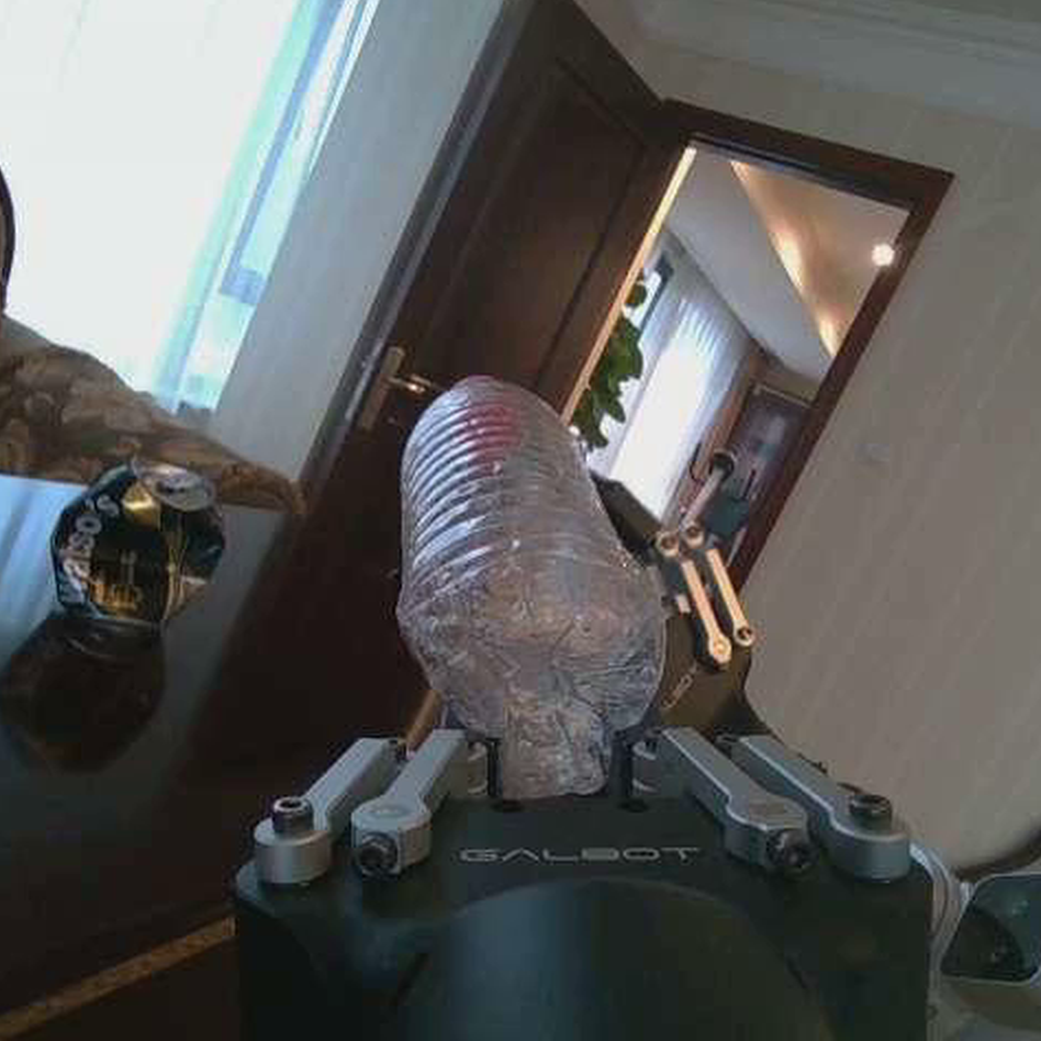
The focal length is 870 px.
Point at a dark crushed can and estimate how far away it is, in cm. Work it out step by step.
Pixel: (139, 541)
Edge pixels: (55, 525), (218, 560)
Size in pixels = sqrt((218 - 55)^2 + (560 - 525)^2) = 167 px
True size: about 9.6 cm
Distance = focal length * true size / size in pixels = 870 * 9.6 / 167 = 50.0 cm
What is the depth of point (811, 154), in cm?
254.9
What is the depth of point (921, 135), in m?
2.415
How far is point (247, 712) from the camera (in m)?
0.528
